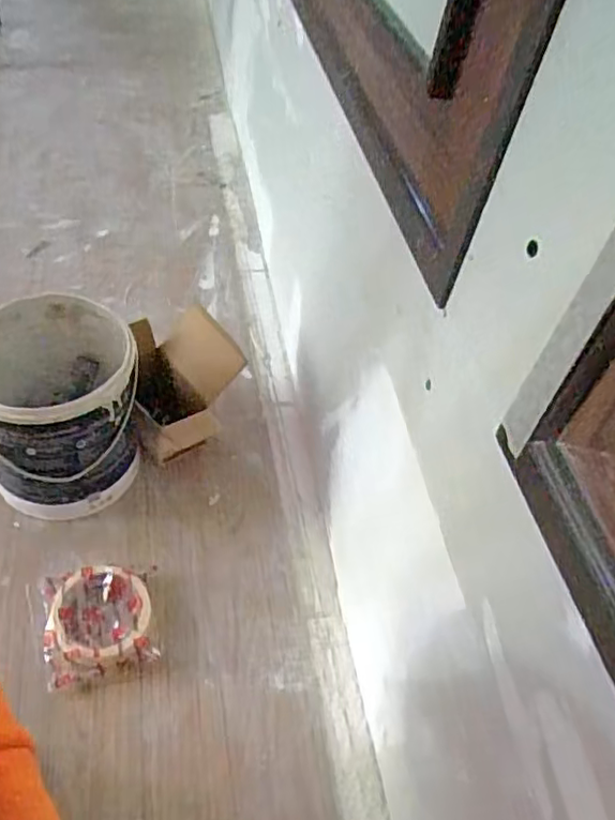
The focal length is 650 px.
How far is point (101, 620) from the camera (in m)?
0.645
